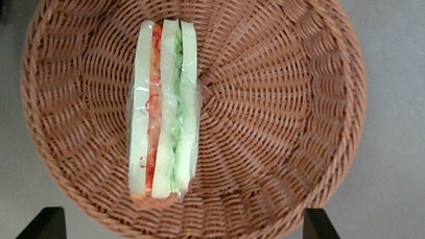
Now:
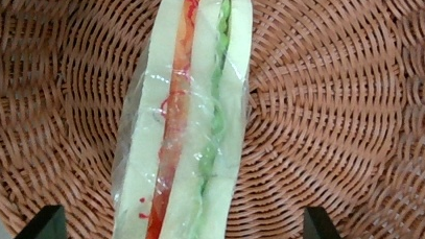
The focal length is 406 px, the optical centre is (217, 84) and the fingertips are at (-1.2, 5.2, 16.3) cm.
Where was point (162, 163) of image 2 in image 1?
[150, 137]
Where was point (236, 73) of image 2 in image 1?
[189, 77]
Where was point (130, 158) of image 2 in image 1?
[131, 136]
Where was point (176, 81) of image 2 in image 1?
[153, 89]
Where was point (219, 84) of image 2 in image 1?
[179, 86]
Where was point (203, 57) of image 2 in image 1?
[167, 71]
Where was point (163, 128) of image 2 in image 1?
[148, 117]
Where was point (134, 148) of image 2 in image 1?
[133, 131]
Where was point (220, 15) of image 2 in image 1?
[176, 42]
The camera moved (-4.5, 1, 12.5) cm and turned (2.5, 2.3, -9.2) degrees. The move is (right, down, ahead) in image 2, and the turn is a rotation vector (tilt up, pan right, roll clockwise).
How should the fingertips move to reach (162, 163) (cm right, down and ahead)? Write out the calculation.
Match in image 1: (150, 137)
Lens distortion: small
With the camera's turn undone = (150, 137) rotated by (-2.5, -2.3, 9.2) degrees = (124, 143)
Shift in x = 124 - 162 = -38 px
Pixels from centre = 124 - 217 = -93 px
Depth = (focal length * move right - pixels from centre * move ahead) / shift = (406 * (-4.5) - (-93) * 12.5) / (-38) = (-1827 - (-1162.5)) / (-38) = -664.5 / (-38) = 17.5 cm
Right of the camera = (x - centre x) * depth / focal length = (162 - 217) * 17.5 / 406 = -2.4 cm
Down from the camera = (y - centre y) * depth / focal length = (163 - 84) * 17.5 / 406 = 3.4 cm
Offset = (right, down, depth) - fingertips = (-2.4, 3.4, 17.5) - (-1.2, 5.2, 16.3) = (-1.2, -1.8, 1.2) cm
Between the fingers? no
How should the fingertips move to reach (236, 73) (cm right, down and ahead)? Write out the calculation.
Match in image 1: (189, 77)
Lens distortion: small
With the camera's turn undone = (189, 77) rotated by (-2.5, -2.3, 9.2) degrees = (173, 89)
Shift in x = 173 - 236 = -63 px
Pixels from centre = 173 - 217 = -44 px
Depth = (focal length * move right - pixels from centre * move ahead) / shift = (406 * (-4.5) - (-44) * 12.5) / (-63) = (-1827 - (-550)) / (-63) = -1277 / (-63) = 20.3 cm
Right of the camera = (x - centre x) * depth / focal length = (236 - 217) * 20.3 / 406 = 0.9 cm
Down from the camera = (y - centre y) * depth / focal length = (73 - 84) * 20.3 / 406 = -0.6 cm
Offset = (right, down, depth) - fingertips = (0.9, -0.6, 20.3) - (-1.2, 5.2, 16.3) = (2.1, -5.8, 4.0) cm
Between the fingers? no
